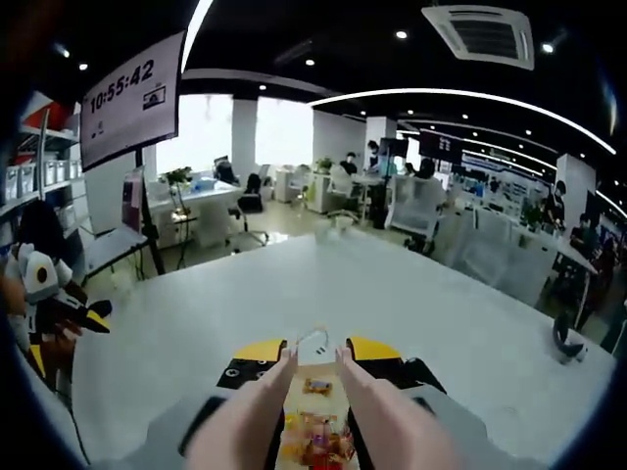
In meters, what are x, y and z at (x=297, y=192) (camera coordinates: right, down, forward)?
(-0.441, -1.105, 4.470)

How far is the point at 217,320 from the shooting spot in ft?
1.339

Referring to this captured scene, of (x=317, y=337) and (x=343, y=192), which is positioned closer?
(x=317, y=337)

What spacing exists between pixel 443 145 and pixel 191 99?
186.38 inches

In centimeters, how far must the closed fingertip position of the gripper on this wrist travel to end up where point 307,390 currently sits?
24.0

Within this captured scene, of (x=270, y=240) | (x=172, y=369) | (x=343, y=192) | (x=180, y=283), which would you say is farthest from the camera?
(x=343, y=192)

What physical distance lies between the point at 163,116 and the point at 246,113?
15.250 ft

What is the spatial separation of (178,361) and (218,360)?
0.087 meters

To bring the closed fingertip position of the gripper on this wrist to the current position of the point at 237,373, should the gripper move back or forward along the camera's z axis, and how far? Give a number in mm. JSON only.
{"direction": "back", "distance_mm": 61}

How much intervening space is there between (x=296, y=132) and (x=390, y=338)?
18.138ft

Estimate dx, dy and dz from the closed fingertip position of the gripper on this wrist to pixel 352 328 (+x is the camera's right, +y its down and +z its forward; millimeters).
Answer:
(65, 133, 296)

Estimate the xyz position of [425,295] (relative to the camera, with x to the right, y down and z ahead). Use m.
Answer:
(0.315, 0.154, 0.533)

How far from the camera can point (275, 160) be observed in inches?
191.57

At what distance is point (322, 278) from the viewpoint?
1.975ft

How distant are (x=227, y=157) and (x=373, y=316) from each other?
4.608 metres

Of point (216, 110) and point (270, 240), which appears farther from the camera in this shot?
point (216, 110)

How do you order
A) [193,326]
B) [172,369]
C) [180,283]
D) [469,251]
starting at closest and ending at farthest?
[172,369] < [193,326] < [180,283] < [469,251]

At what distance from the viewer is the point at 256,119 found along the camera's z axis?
13.713 ft

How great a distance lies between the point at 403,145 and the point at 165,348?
3.809 metres

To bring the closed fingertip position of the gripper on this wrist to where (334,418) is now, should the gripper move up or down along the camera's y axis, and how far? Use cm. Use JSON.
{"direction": "down", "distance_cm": 20.1}

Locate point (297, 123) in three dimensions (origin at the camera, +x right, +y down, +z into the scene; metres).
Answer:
(-0.529, -3.140, 4.835)

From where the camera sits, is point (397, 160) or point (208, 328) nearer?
point (208, 328)

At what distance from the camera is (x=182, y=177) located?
2.133m

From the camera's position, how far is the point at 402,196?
188.3cm

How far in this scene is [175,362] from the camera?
280 millimetres

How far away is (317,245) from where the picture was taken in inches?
32.01

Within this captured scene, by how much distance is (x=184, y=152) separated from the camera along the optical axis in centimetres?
342.5
